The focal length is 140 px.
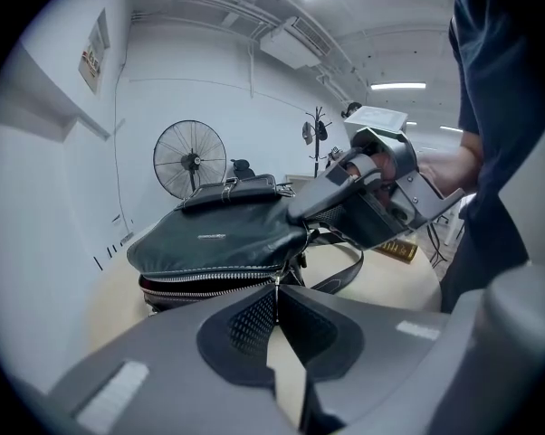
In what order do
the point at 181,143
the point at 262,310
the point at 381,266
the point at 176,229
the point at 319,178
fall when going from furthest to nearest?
the point at 181,143
the point at 381,266
the point at 176,229
the point at 319,178
the point at 262,310

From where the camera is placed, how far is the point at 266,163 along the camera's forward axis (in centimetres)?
207.0

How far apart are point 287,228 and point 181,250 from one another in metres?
0.127

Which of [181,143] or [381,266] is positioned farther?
[181,143]

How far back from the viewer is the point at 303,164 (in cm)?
263.0

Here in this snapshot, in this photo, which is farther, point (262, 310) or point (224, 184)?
point (224, 184)

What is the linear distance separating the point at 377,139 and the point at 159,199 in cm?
166.0

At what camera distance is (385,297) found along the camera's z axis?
0.559ft

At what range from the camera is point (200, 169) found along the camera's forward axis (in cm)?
125.8

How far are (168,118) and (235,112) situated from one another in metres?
0.857

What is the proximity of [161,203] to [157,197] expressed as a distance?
0.081 m

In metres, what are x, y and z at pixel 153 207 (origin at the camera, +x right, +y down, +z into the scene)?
(-1.218, -0.109, 1.140)

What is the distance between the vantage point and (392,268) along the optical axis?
8.86 inches

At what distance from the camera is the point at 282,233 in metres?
0.139

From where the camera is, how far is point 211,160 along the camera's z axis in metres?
1.284

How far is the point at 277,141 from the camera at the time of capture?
6.904 ft

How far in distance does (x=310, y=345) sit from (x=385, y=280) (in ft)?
0.777

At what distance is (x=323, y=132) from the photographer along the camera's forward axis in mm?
1594

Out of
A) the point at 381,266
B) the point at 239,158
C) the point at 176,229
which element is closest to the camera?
the point at 176,229

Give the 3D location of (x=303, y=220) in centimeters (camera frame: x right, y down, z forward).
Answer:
(3.4, 0.3, 14.4)

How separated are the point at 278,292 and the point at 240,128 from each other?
206.3 cm

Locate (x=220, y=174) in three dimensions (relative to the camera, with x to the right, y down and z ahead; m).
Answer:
(-0.559, -0.470, 1.385)

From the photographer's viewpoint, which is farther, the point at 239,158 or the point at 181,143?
the point at 239,158
